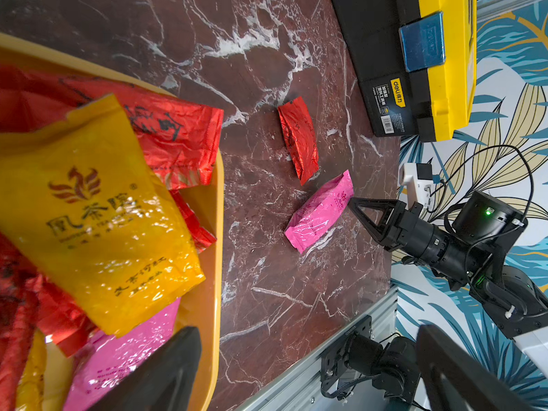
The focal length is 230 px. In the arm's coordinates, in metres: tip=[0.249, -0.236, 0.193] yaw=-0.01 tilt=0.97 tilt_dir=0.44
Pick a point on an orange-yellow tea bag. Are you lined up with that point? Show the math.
Orange-yellow tea bag: at (87, 214)
Spot straight below the gripper: (195, 277)
Error right in the picture ~ -0.050 m
Error up in the picture ~ 0.046 m
Picture right, in the arm's axes = (cos(yaw), sin(yaw)) = (cos(-0.01), sin(-0.01)) = (1.000, -0.010)
Picture up, in the arm's axes = (-sin(yaw), cos(yaw)) = (0.010, 1.000)
Move = error right * picture right + error up * picture up = -0.050 * (1.000, -0.010) + 0.046 * (0.010, 1.000) = (-0.050, 0.046) m
Target = tip + move = (0.249, -0.236) + (-0.050, 0.046) = (0.199, -0.190) m
Distance to move = sqrt((-0.050)**2 + 0.046**2) = 0.068 m
Lined up (within 0.02 m)? 0.068 >= 0.02, so no
